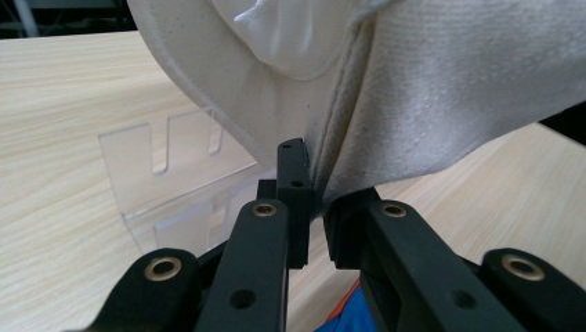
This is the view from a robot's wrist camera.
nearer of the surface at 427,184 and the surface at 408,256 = surface at 408,256
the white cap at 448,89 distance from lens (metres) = 0.069
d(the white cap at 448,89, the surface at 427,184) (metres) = 0.235
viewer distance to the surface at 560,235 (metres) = 0.268
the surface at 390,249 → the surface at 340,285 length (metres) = 0.138
